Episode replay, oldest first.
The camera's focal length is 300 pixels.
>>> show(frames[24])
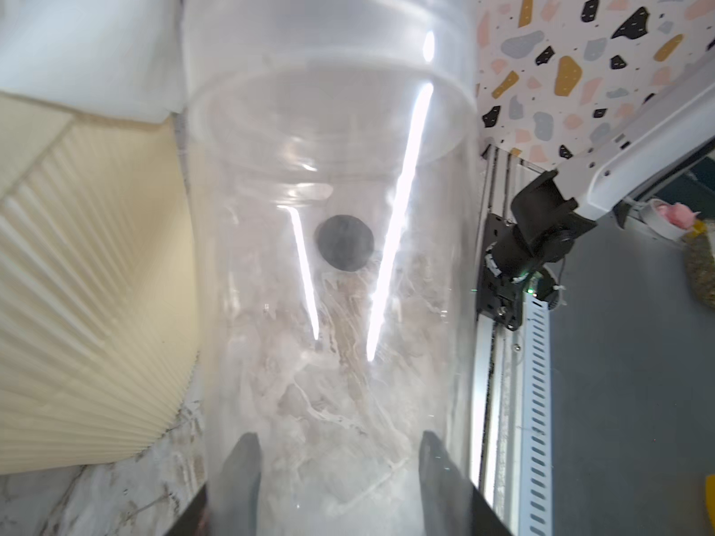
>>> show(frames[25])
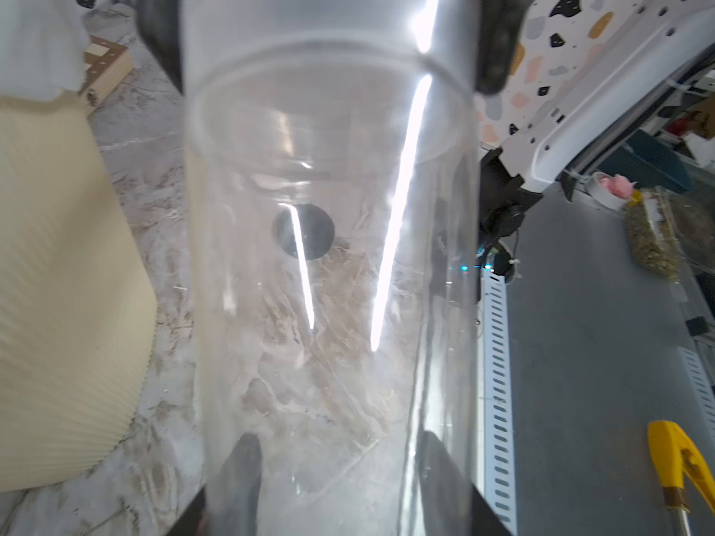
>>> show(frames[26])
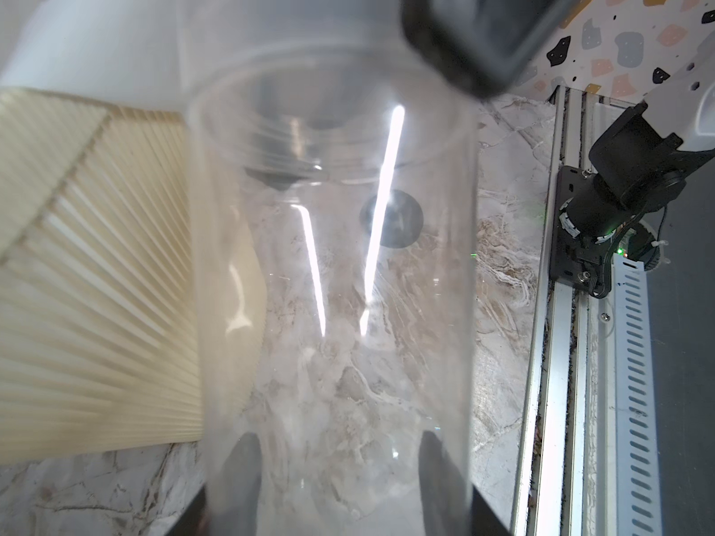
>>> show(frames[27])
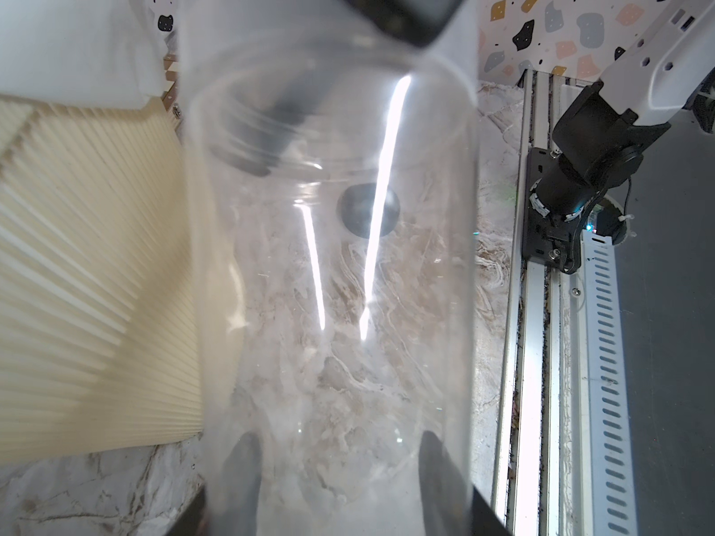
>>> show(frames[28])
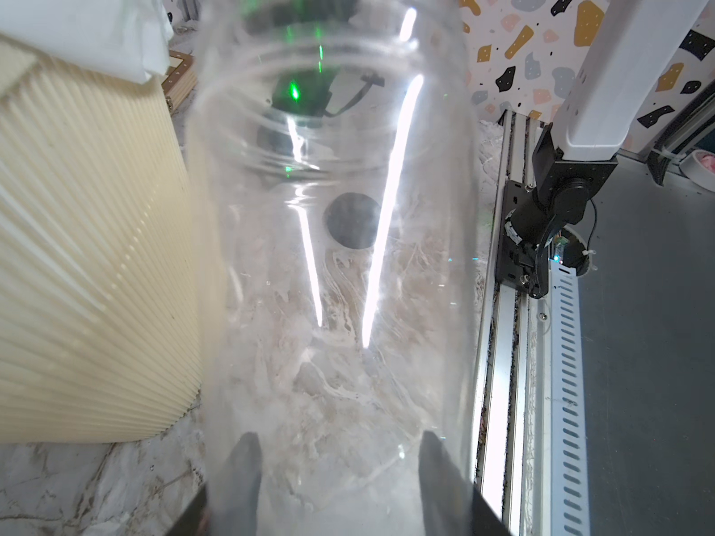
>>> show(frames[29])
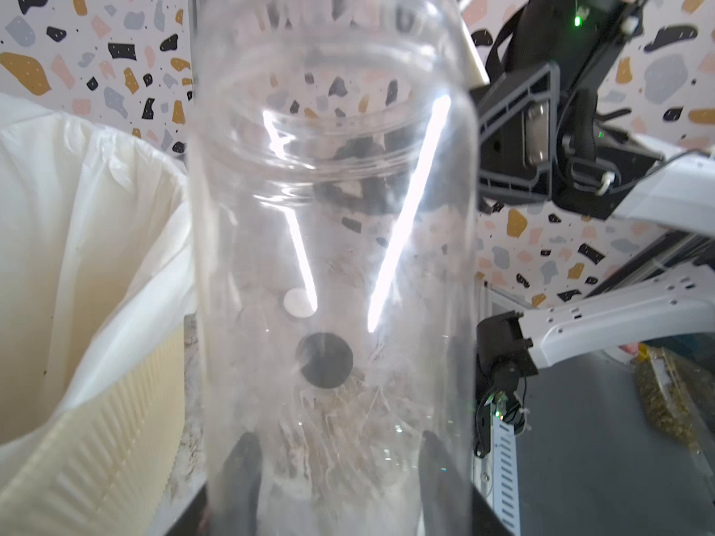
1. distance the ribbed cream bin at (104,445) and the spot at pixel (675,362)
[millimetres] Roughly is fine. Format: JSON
{"estimate_mm": 1002}
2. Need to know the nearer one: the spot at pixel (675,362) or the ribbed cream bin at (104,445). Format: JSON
{"estimate": "ribbed cream bin at (104,445)"}
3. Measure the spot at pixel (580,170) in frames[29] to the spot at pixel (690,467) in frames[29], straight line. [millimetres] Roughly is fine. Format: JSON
{"estimate_mm": 714}
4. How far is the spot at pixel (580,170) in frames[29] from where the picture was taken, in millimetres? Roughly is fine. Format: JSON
{"estimate_mm": 254}
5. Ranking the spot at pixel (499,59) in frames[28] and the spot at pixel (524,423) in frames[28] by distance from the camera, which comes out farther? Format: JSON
{"estimate": "spot at pixel (499,59) in frames[28]"}
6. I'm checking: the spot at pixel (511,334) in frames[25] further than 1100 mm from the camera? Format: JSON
{"estimate": false}
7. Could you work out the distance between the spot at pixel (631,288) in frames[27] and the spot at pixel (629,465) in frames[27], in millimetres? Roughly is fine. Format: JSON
{"estimate_mm": 205}
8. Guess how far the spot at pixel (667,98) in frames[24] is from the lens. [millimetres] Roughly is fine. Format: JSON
{"estimate_mm": 300}
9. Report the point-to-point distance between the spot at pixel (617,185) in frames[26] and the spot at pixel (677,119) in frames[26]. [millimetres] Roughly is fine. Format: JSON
{"estimate_mm": 68}
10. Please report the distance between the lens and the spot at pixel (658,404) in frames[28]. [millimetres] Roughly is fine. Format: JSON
{"estimate_mm": 386}
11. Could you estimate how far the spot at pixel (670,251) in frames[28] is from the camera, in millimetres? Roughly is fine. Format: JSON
{"estimate_mm": 538}
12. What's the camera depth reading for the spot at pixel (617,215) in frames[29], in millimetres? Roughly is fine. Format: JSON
{"estimate_mm": 277}
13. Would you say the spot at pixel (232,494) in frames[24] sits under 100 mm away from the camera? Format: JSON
{"estimate": true}
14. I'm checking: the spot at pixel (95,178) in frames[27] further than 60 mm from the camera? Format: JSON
{"estimate": true}
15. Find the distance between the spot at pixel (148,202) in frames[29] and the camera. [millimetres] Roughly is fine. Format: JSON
{"estimate_mm": 197}
